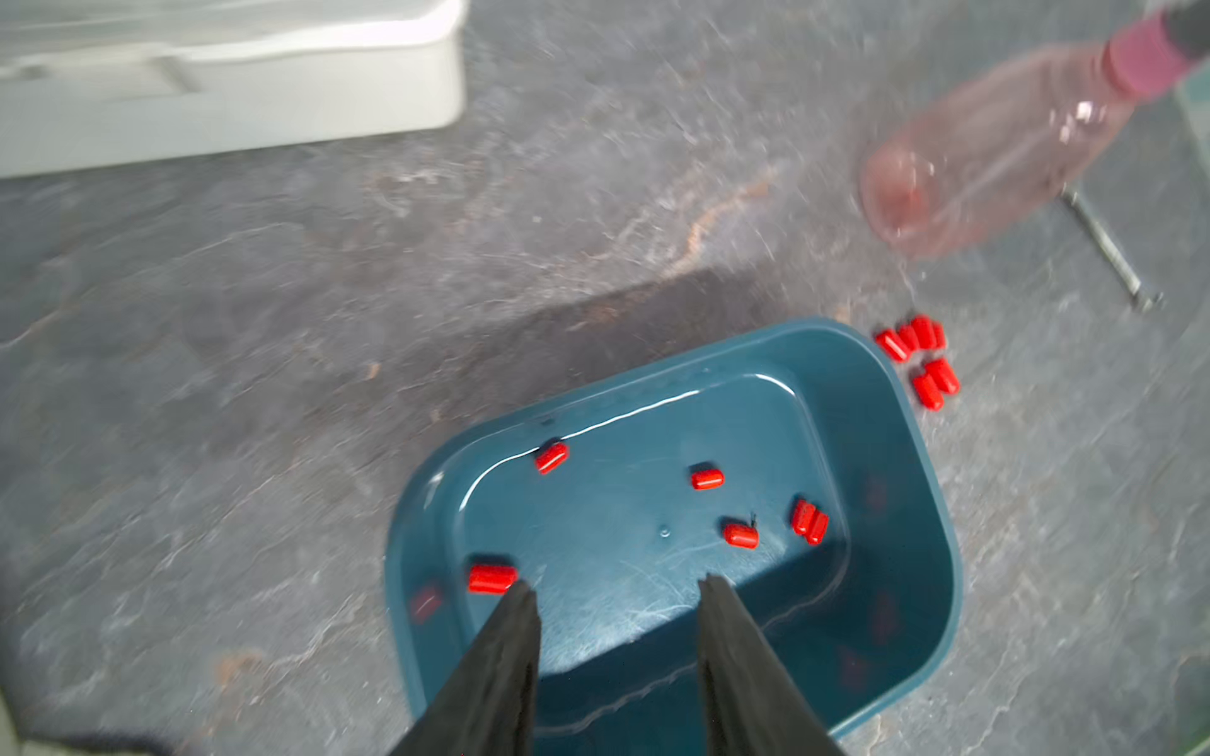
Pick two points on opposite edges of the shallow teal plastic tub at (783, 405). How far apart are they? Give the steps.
Real size ≈ 24.4 cm
Edges: (398, 647), (939, 493)
Size in pixels = sqrt((939 - 398)^2 + (647 - 493)^2) = 562 px
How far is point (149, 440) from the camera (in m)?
0.199
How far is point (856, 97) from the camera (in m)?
0.313
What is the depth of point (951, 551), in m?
0.200
